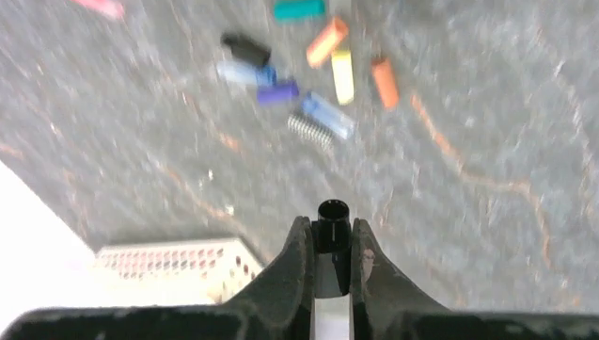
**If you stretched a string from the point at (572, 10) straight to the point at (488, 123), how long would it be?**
8.0 cm

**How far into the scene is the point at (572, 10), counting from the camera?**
19.3 cm

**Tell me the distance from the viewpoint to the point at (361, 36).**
24.8 cm

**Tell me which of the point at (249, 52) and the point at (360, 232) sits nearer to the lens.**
The point at (360, 232)

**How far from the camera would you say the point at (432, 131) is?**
27.3 cm

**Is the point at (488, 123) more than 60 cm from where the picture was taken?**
No

